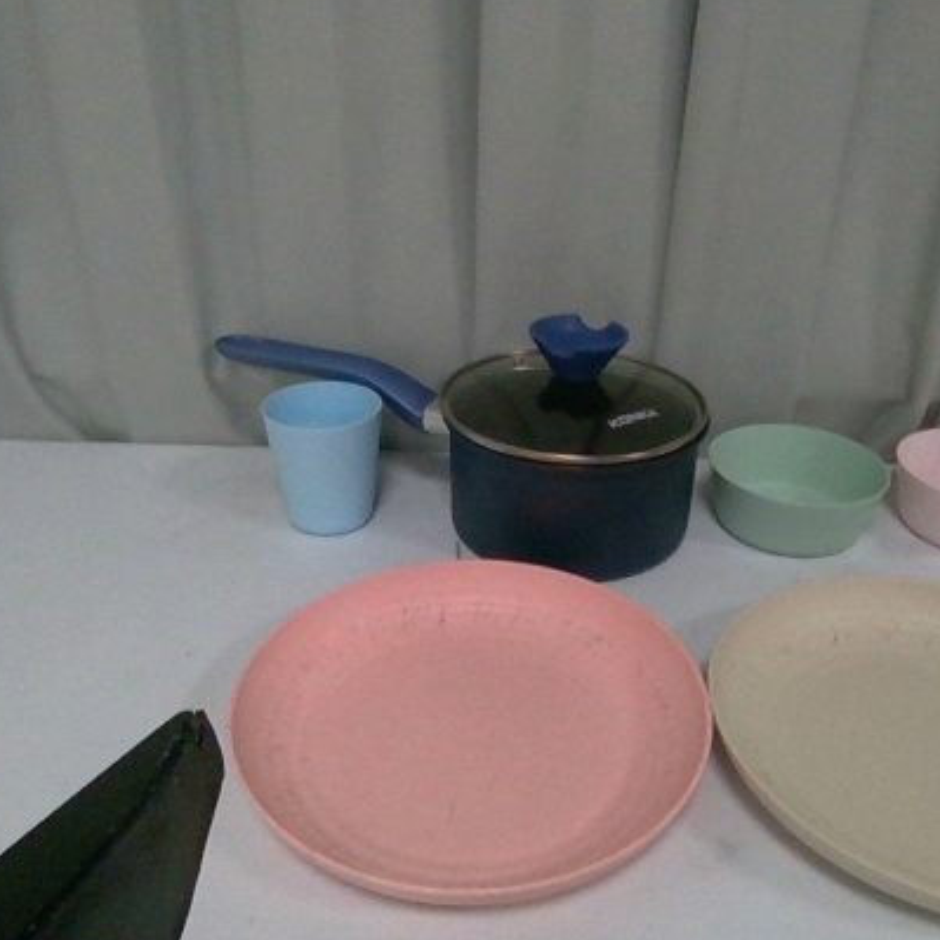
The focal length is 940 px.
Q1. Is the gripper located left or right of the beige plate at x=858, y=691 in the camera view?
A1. left

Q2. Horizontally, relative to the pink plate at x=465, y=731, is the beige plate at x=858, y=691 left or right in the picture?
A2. right

